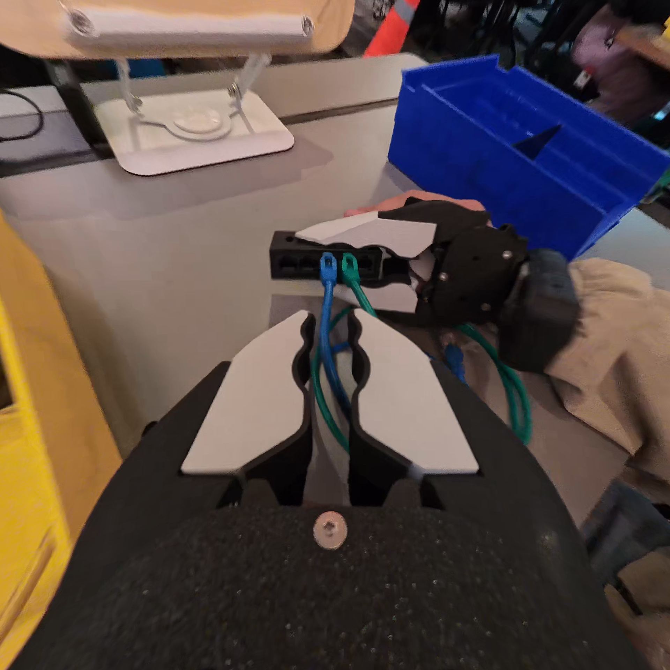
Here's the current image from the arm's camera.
Input: What's the distance to the point at (x=449, y=205) from the camera position? Use a full sentence.
Output: The point at (x=449, y=205) appears at a camera distance of 7.3 inches.
Input: The point at (x=581, y=80) is how far from the camera? Tell me briefly.
Output: The camera depth at the point at (x=581, y=80) is 57.5 inches.
Input: Which is at less depth: the point at (x=616, y=460) or the point at (x=81, y=101)? Use a full sentence.
Output: Depth-wise, of the point at (x=616, y=460) and the point at (x=81, y=101), the nearer is the point at (x=616, y=460).
Input: Let me know the depth of the point at (x=174, y=115). Use a full sentence.
Output: The camera sees the point at (x=174, y=115) at a depth of 14.9 inches.
Input: What distance separates the point at (x=374, y=92) from the camera? Use a full sentence.
Output: The point at (x=374, y=92) appears at a camera distance of 20.6 inches.
